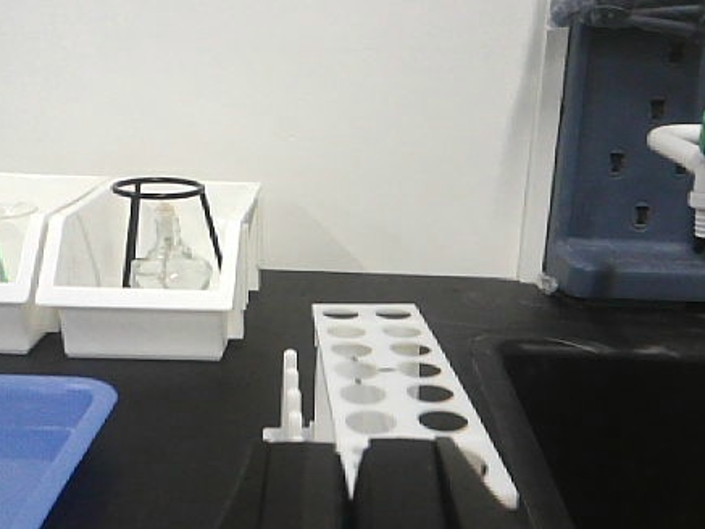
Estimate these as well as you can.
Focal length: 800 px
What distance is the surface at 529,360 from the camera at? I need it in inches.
28.4 inches
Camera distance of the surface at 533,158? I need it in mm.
879 millimeters
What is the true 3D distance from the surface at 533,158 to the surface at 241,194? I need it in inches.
12.5 inches
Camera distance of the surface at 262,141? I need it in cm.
88.6 centimeters
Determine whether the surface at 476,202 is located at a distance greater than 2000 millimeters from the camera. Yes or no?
No
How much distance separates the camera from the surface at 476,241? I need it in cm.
91.2 centimeters
